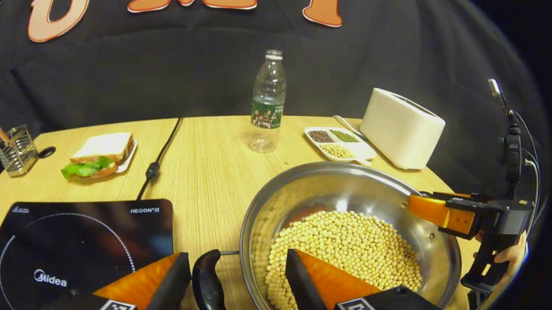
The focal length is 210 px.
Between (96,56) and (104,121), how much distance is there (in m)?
0.25

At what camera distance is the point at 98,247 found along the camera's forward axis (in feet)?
0.43

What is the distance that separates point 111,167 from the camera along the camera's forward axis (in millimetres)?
282

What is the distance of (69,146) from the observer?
339 millimetres

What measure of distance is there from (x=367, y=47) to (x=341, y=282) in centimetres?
82.3

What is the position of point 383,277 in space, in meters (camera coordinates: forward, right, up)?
(0.193, 0.144, -0.164)

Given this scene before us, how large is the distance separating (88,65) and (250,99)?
0.53 m

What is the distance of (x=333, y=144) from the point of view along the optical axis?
1.668ft

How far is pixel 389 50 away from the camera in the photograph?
0.67 metres

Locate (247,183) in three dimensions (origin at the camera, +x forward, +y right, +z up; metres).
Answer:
(0.355, -0.048, -0.055)

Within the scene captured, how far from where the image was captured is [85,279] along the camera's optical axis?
0.312ft

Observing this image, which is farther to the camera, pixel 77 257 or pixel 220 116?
pixel 220 116

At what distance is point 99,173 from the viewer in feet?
0.86

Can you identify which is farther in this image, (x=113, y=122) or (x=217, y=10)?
(x=113, y=122)

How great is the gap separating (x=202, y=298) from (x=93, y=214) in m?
0.18

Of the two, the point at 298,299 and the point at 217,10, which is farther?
the point at 217,10

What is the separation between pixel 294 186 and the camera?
0.817 feet

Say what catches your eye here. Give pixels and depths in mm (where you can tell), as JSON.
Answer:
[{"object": "stainless-steel pot", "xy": [339, 189], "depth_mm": 286}, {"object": "black power cord", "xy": [155, 165]}, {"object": "induction cooktop", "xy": [77, 242], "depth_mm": 125}, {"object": "wire mesh holder", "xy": [14, 153]}, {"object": "sandwich", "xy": [99, 153], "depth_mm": 278}]
